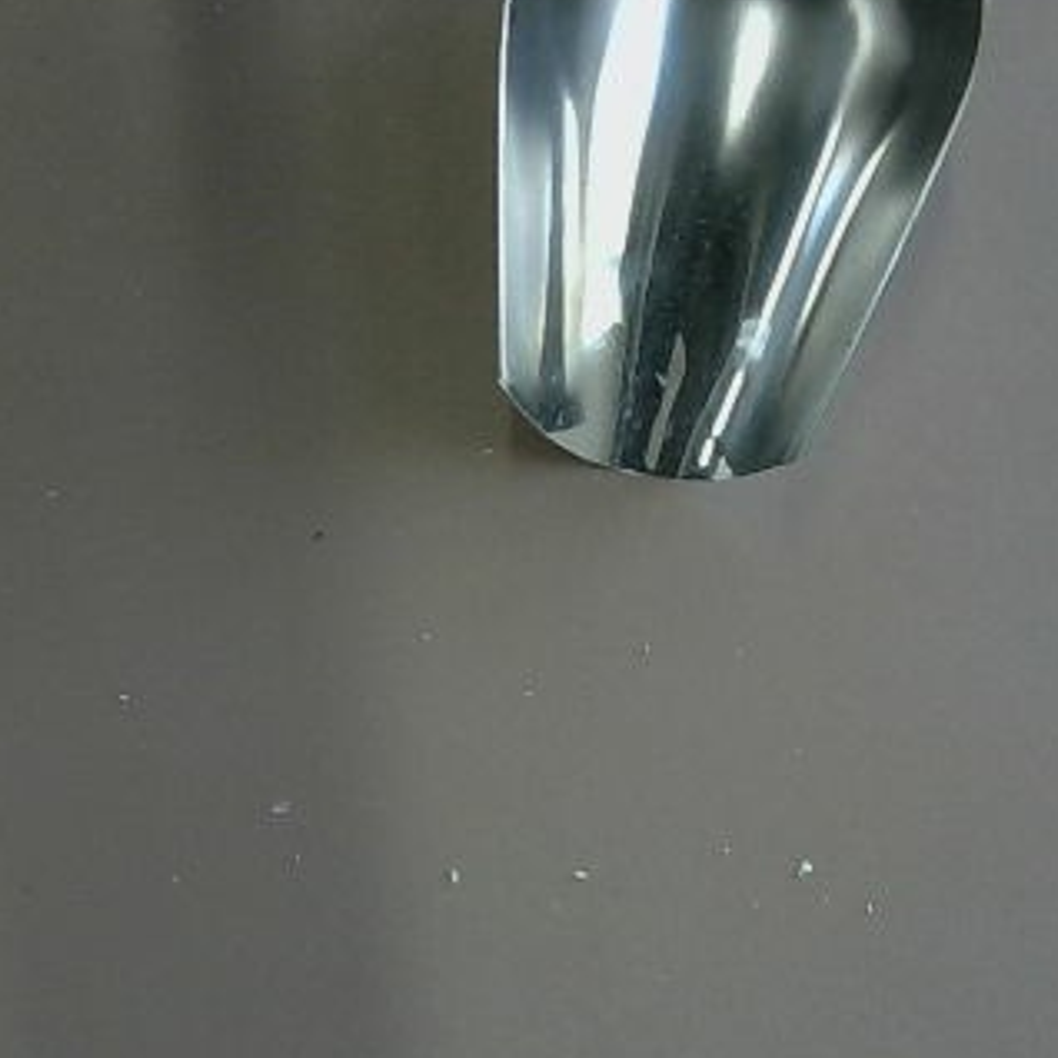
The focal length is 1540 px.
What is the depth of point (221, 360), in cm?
34.6
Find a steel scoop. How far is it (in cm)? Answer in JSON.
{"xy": [736, 114], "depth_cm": 32.3}
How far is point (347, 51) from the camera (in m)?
0.345
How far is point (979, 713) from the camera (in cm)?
35.5
